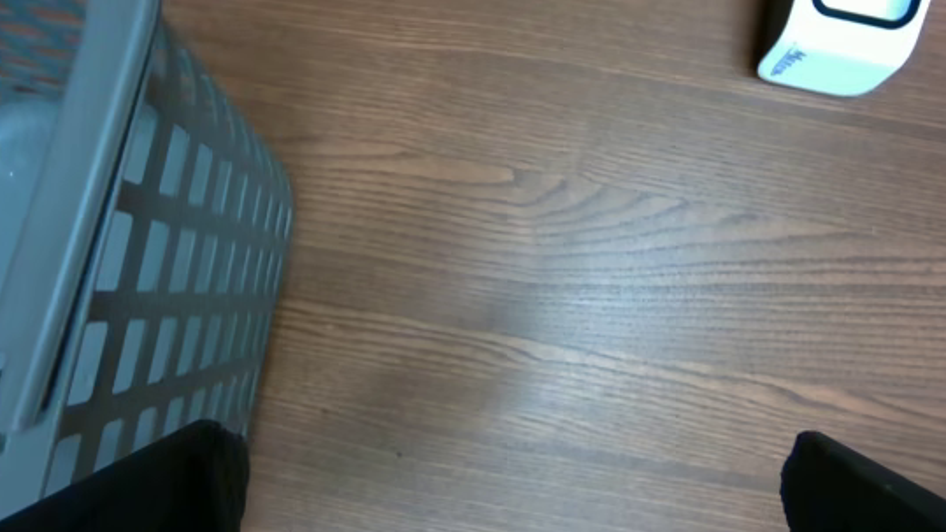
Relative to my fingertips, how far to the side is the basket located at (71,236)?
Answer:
left: 10.3 cm
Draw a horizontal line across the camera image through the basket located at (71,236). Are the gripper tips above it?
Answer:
no
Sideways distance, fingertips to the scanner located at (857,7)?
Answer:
right: 23.2 cm
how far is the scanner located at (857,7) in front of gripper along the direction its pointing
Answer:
34.3 cm
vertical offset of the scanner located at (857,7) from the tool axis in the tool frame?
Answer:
up: 5.4 cm
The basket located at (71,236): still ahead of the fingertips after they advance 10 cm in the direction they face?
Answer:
no
